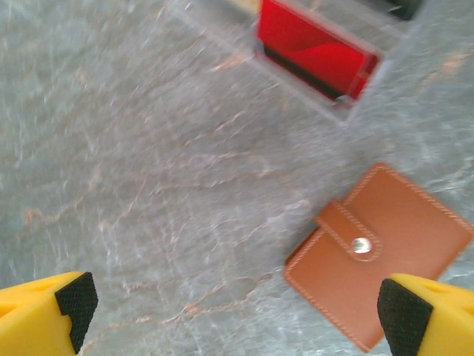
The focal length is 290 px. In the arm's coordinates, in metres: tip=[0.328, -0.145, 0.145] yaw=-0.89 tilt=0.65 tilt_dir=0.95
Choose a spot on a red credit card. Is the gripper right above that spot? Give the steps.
Red credit card: pixel (324, 58)
Going straight down, the gripper lands at: (273, 253)
Offset right in the picture ~ 0.043 m
Offset up in the picture ~ 0.132 m
Picture right, in the arm's axes = (cos(yaw), sin(yaw)) = (cos(-0.89), sin(-0.89)) = (0.629, -0.777)
Picture up, in the arm's axes = (-sin(yaw), cos(yaw)) = (0.777, 0.629)
Move = offset right * picture right + offset up * picture up = 0.043 * (0.629, -0.777) + 0.132 * (0.777, 0.629) = (0.130, 0.050) m
Goal = tip + move = (0.328, -0.145) + (0.130, 0.050) = (0.458, -0.095) m
Distance to move = sqrt(0.130**2 + 0.050**2) = 0.139 m
Lined up (within 0.02 m)? 0.139 >= 0.02, so no
